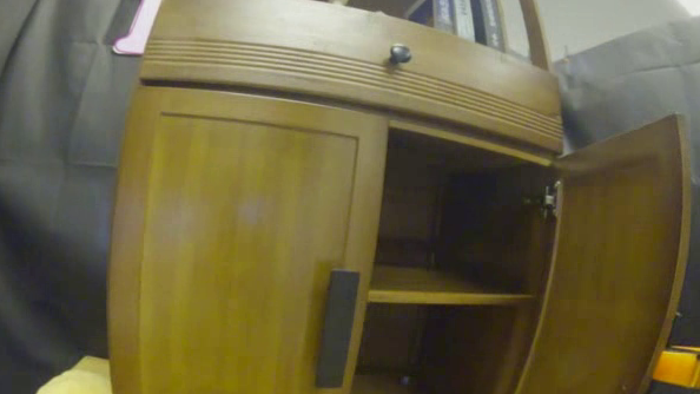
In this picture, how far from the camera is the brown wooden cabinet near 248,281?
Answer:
Roughly 382mm
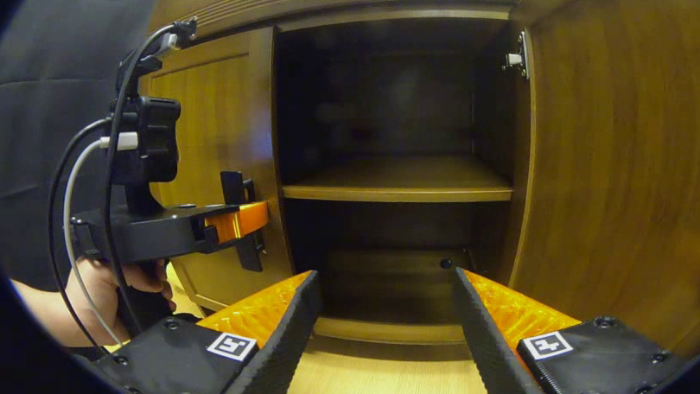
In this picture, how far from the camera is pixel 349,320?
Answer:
Roughly 439mm
